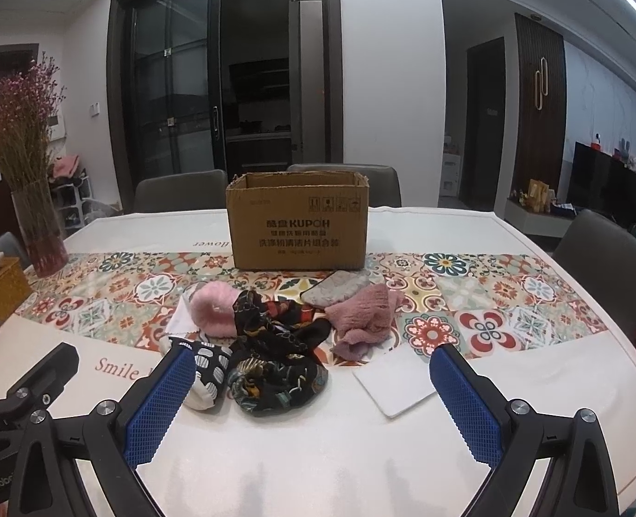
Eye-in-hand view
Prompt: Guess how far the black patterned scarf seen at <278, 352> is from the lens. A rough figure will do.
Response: 292 mm

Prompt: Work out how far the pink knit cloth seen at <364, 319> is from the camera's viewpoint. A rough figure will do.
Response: 336 mm

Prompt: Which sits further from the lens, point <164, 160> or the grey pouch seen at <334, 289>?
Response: point <164, 160>

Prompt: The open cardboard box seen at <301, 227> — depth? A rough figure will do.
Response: 463 mm

